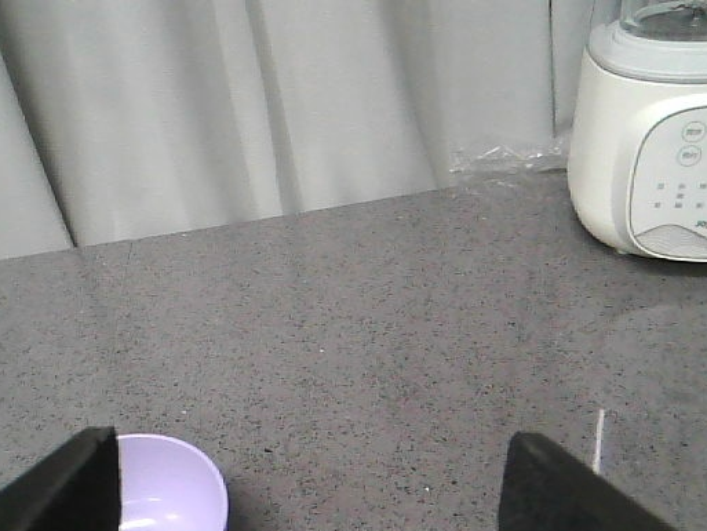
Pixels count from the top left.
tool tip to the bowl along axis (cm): 24.3
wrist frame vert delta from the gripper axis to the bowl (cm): down by 18.2
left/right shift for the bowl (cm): left by 8.3
